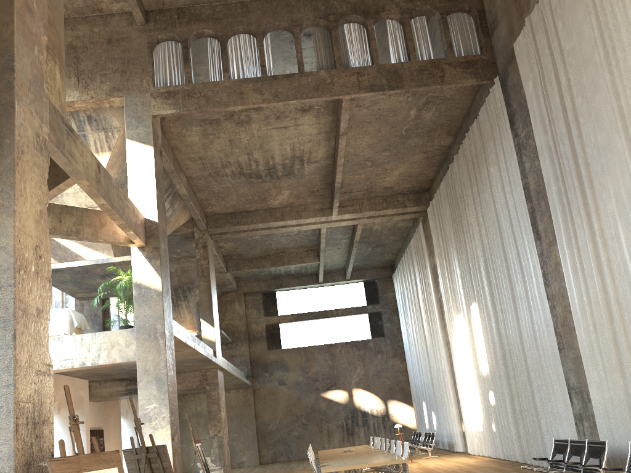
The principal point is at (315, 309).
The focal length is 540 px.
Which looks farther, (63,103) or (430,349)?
(430,349)

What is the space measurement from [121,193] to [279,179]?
309 inches

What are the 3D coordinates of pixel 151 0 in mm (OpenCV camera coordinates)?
(-3793, -7163, 12556)

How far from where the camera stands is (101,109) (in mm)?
12692

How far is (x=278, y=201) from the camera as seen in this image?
1898cm

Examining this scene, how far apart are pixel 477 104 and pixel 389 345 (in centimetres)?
1580

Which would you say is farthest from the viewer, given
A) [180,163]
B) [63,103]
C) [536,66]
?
[180,163]

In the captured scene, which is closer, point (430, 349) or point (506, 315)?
point (506, 315)

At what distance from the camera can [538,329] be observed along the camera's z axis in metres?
11.5

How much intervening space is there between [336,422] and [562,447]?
60.6 ft

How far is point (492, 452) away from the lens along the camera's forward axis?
611 inches

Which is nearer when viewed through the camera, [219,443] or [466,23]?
[466,23]

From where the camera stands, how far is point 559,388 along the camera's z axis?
35.6ft

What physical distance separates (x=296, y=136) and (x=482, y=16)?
5.40 metres

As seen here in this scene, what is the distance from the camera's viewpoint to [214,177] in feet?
54.7

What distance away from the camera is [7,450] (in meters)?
4.04

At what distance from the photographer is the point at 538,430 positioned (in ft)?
39.2

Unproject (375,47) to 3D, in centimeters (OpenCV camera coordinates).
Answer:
(140, -612, 1262)

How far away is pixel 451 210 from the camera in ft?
54.6

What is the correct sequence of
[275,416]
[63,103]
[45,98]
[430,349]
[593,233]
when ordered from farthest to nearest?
[275,416] → [430,349] → [593,233] → [63,103] → [45,98]

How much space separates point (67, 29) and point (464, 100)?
9863 mm

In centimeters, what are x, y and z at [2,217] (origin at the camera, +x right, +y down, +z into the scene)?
(-256, -76, 443)

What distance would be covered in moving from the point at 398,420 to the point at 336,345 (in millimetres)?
4894
